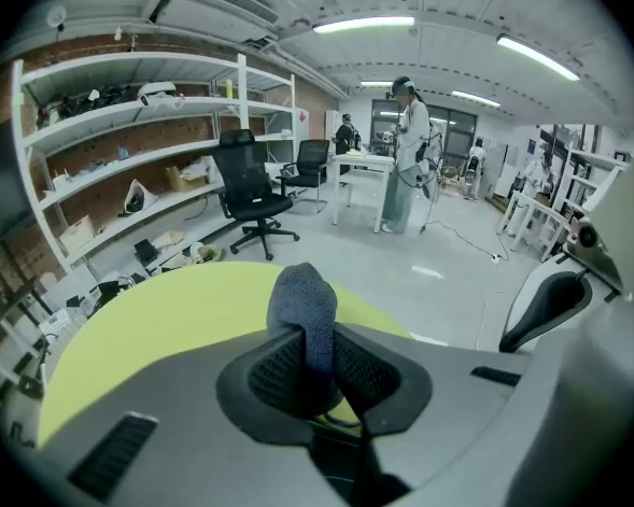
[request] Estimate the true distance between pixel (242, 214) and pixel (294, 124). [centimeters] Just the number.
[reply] 209.1
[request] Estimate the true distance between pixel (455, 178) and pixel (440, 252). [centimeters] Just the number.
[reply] 387.1
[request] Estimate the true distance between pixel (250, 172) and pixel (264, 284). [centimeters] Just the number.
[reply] 160.1
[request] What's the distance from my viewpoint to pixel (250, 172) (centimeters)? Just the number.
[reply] 147.4
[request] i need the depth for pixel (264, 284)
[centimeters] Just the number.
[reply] 26.3
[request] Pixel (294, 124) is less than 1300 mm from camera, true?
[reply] no
